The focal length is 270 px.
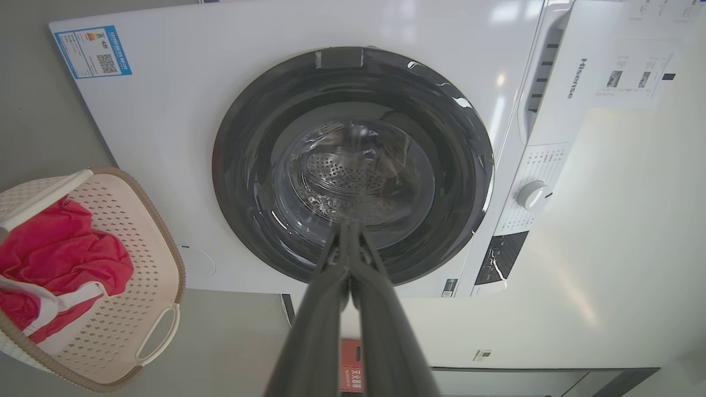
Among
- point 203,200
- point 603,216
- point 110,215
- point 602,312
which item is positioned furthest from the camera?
point 602,312

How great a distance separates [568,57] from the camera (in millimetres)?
357

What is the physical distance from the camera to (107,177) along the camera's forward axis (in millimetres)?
380

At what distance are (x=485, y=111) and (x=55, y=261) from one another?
2.208ft

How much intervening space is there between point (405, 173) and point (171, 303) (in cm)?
50.0

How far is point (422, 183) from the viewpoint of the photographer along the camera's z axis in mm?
486

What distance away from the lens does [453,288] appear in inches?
25.09

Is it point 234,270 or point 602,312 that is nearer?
point 234,270

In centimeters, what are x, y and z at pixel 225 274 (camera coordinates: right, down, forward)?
(-30.8, 20.7, 65.2)

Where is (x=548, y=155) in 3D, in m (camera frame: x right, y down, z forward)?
(0.330, -0.058, 0.441)

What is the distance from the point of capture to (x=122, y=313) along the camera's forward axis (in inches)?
17.98

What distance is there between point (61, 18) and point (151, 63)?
0.513 feet

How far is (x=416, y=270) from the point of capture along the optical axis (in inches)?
22.13

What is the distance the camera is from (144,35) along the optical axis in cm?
37.6

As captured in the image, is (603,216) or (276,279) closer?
(276,279)

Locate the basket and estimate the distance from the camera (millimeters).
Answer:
(138, 259), 490 millimeters

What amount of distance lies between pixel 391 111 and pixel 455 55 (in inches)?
4.45

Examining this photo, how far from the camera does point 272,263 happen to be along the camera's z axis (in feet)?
1.91
